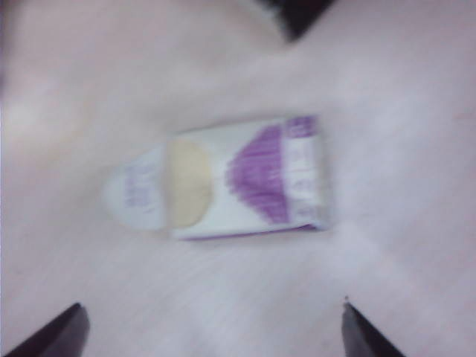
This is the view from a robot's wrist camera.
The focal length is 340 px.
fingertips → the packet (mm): 68
